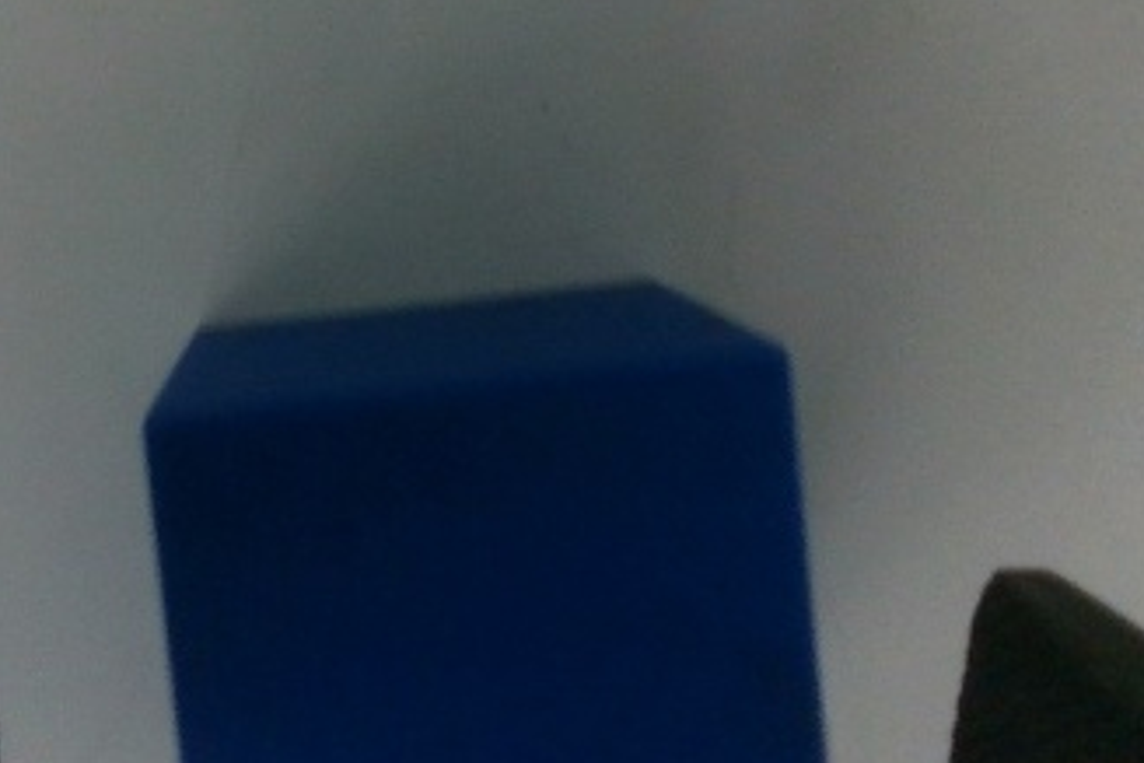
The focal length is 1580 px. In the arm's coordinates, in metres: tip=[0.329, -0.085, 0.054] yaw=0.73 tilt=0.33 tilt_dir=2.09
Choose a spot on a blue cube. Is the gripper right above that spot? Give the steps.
Blue cube: at (477, 589)
Where the gripper would land: (462, 711)
Error right in the image ≈ 0.000 m
Error up in the image ≈ 0.011 m
Image right, in the arm's axes = (cos(yaw), sin(yaw)) = (cos(0.73), sin(0.73)) = (0.745, 0.667)
Image up, in the arm's axes = (-sin(yaw), cos(yaw)) = (-0.667, 0.745)
Move = error right * image right + error up * image up = 0.000 * (0.745, 0.667) + 0.011 * (-0.667, 0.745) = (-0.007, 0.008) m
New position = tip + move = (0.329, -0.085) + (-0.007, 0.008) = (0.322, -0.077) m
Length of the move = sqrt((-0.007)^2 + 0.008^2) = 0.011 m
Lined up (within 0.02 m)? 0.011 < 0.02, so yes
